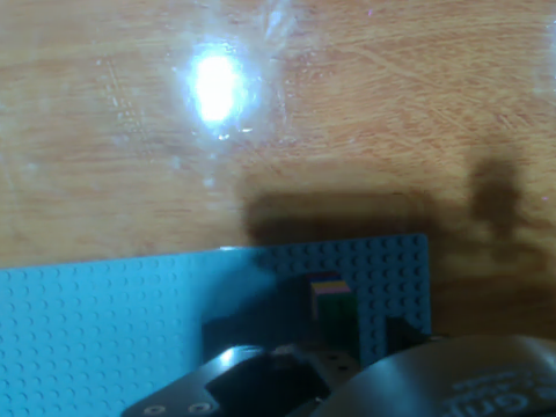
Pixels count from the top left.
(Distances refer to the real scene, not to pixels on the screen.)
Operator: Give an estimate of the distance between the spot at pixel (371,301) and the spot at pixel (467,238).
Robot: I get 6.0 centimeters.
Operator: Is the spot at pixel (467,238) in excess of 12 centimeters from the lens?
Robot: yes
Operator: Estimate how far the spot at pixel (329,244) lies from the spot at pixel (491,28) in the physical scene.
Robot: It comes to 13.3 centimeters.
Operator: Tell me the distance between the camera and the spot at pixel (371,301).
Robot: Looks like 27.1 centimeters.
